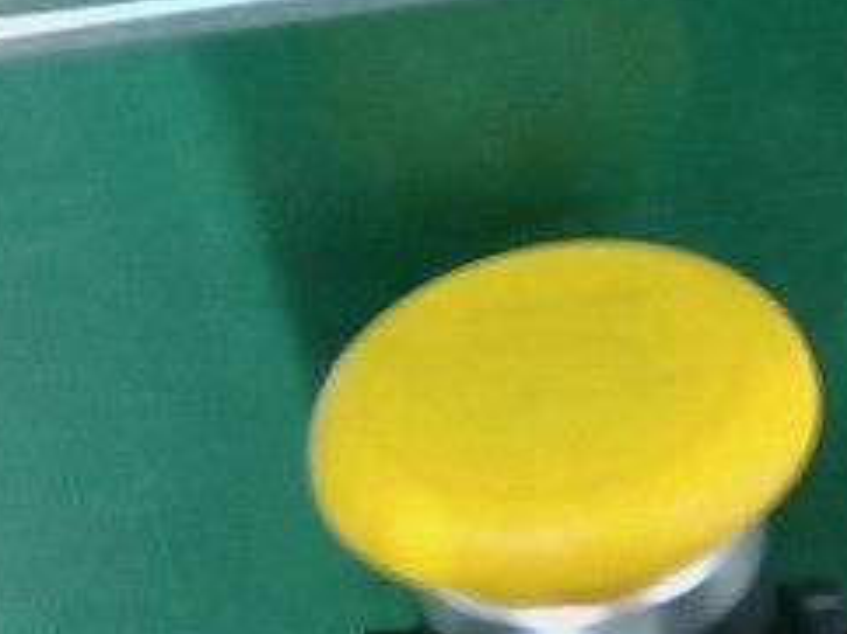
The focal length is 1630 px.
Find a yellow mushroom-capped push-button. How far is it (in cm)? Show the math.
Pixel: (565, 418)
Edges: (316, 423), (817, 423)
Apparent size = 817 - 316 = 501 px
Physical size ≈ 4.0 cm
Depth = focal length × physical size / apparent size = 1630 × 4.0 / 501 = 13.0 cm
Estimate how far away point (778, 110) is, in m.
0.14
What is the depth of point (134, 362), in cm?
14.7
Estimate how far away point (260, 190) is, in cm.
14.2
